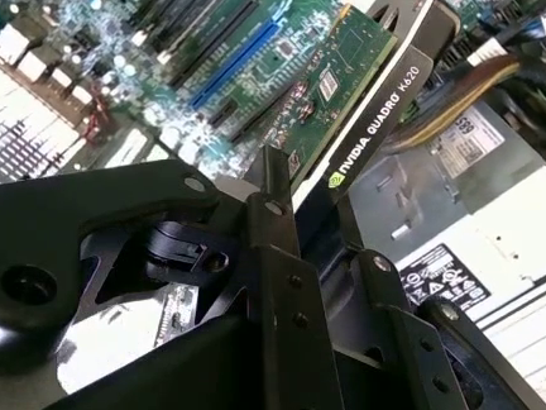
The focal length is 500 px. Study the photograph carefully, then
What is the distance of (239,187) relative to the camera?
0.13 meters

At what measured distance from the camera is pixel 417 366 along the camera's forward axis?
83 mm

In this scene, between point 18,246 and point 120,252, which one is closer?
point 18,246

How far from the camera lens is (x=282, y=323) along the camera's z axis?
0.267ft

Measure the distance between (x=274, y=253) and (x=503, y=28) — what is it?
0.30 meters

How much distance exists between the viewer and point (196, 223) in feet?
0.36

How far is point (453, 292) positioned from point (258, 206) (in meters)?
0.21

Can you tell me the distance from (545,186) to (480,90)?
7.4cm

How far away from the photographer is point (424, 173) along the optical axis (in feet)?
1.04

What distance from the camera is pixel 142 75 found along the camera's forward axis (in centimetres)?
37.4

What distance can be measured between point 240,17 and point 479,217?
8.17 inches

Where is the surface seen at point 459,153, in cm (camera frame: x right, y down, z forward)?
(11.5, -3.1, 30.7)

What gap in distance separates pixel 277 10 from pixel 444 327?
29.0 centimetres

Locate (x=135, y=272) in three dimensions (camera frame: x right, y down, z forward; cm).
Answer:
(-3.0, 1.5, 10.8)

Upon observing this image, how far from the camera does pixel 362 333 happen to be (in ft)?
0.33

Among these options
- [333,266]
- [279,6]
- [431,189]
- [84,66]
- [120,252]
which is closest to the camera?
[120,252]

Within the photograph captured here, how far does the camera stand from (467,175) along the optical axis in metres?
0.29

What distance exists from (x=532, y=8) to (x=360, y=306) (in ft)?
1.01

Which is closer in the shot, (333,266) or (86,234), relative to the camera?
(86,234)

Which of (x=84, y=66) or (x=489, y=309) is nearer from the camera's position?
(x=489, y=309)

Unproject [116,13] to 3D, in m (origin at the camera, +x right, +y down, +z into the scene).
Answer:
(-0.110, -0.135, 0.353)

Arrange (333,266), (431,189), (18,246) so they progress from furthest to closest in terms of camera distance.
(431,189) > (333,266) > (18,246)

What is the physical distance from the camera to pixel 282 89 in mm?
376
